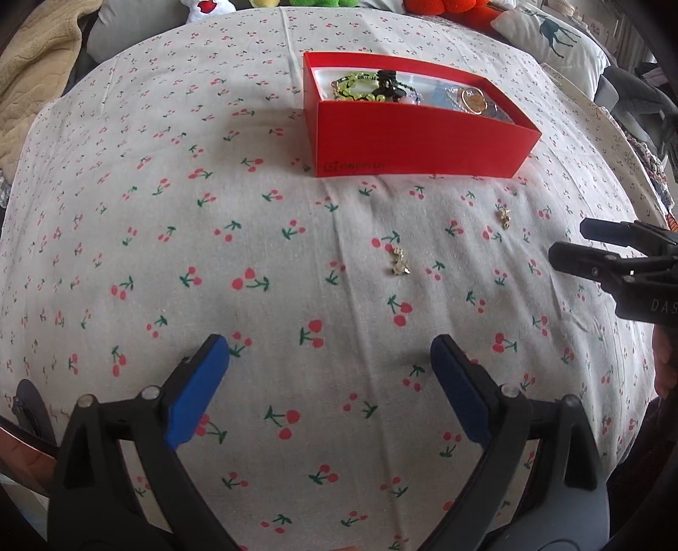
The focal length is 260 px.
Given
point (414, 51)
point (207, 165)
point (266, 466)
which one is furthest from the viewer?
point (414, 51)

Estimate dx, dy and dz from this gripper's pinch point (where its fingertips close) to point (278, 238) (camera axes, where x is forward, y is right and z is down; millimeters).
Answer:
(5, -26, -50)

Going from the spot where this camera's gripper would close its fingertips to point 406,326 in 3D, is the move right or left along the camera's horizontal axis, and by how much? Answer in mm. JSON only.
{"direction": "right", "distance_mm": 38}

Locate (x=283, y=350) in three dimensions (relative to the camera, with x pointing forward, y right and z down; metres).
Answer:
(0.113, -0.020, 0.038)

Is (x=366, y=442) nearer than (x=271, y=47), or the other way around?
(x=366, y=442)

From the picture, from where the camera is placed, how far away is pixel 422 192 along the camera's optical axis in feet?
0.515

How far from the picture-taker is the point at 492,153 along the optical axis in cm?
15.2

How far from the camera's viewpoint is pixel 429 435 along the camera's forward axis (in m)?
0.093

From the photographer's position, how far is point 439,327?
121mm

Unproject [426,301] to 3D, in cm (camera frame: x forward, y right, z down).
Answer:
(12.7, 5.1, 1.8)

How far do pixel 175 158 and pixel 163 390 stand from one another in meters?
0.164

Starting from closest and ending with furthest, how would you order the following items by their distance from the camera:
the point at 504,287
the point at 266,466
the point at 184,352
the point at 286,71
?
the point at 266,466, the point at 184,352, the point at 504,287, the point at 286,71

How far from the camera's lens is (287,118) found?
0.600ft

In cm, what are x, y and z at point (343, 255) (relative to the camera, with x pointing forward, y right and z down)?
(13.5, 0.8, -0.6)

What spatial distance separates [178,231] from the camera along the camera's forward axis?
132 mm

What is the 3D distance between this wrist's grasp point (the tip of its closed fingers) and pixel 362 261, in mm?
42

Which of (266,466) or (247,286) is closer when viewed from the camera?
(266,466)

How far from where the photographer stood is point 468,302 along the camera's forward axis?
0.129 metres

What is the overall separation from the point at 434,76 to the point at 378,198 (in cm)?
14.5

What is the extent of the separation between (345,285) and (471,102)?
0.177 meters

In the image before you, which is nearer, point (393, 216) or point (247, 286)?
point (247, 286)

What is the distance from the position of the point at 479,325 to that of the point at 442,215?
0.072 m

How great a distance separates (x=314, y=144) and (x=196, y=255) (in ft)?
0.320

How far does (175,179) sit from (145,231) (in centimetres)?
4.2

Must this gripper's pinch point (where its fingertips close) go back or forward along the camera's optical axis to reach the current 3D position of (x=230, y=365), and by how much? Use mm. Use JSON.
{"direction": "back", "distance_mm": 22}

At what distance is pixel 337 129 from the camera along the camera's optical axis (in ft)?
0.426

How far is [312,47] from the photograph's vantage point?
0.255 metres
